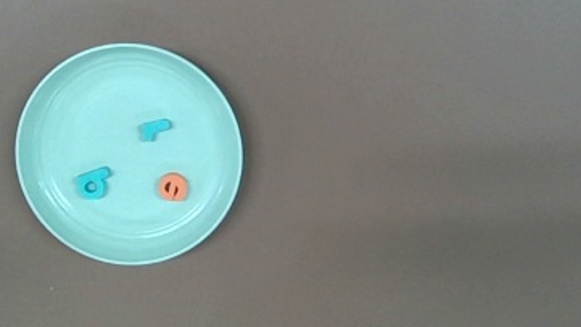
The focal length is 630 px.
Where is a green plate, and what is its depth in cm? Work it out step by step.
Location: (57, 197)
Opposite edges: (15, 154), (242, 154)
Apparent size = 242 - 15 = 227 px
Physical size ≈ 19.9 cm
Distance from the camera = focal length × physical size / apparent size = 630 × 19.9 / 227 = 55.2 cm
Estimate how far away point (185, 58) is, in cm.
55.7
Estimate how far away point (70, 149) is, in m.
0.565
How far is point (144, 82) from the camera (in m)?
0.555
